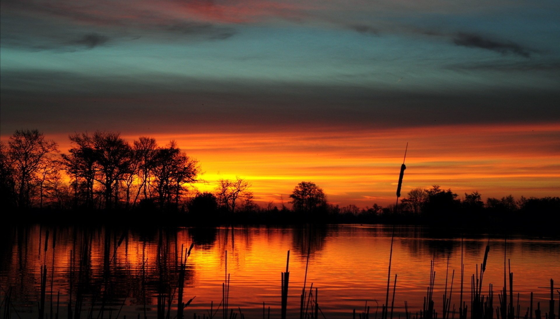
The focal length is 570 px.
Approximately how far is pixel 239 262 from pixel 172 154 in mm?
39288

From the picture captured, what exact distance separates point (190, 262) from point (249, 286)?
943 cm

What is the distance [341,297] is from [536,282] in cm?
1002

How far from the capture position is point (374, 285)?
21.9m

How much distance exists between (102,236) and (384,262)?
3117cm

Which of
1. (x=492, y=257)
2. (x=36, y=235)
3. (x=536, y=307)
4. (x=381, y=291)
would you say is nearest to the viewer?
(x=536, y=307)

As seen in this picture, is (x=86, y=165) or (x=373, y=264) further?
(x=86, y=165)

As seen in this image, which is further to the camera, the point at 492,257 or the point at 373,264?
the point at 492,257

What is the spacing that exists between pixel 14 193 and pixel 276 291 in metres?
39.2

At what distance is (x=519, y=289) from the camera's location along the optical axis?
21.7m

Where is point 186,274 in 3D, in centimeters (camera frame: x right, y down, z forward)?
(-403, 499, 2441)

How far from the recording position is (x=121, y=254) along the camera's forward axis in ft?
110

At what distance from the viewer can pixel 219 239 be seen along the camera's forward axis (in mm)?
53219

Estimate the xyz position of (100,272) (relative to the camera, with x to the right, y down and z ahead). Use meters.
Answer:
(-7.61, 4.80, 23.94)

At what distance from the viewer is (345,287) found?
69.1 feet

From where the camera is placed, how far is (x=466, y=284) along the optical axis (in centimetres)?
2241

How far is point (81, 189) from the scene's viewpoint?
5706 centimetres

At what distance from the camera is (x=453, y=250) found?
41719mm

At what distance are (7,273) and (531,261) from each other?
27.5 m

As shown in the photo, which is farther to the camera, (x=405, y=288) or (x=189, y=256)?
(x=189, y=256)

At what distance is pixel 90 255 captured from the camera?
3216cm

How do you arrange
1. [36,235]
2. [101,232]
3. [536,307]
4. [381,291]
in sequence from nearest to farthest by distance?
[536,307], [381,291], [36,235], [101,232]

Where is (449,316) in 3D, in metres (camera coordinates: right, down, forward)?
(4.63, 4.31, 15.46)
